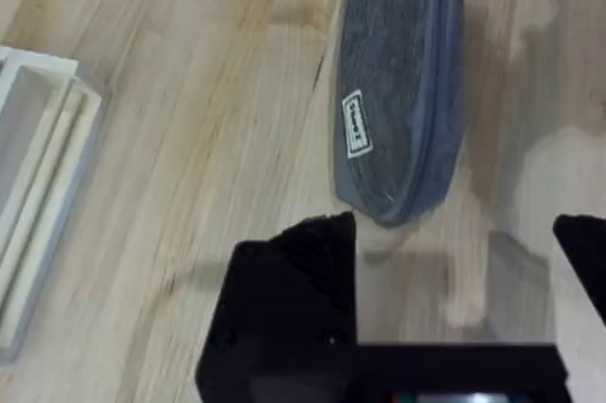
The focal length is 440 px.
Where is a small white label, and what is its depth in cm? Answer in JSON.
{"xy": [357, 125], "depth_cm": 25.7}
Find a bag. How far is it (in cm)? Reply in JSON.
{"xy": [399, 84], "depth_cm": 22.6}
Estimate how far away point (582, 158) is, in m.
0.310
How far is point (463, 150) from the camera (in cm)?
30.8
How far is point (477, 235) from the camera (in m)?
0.293
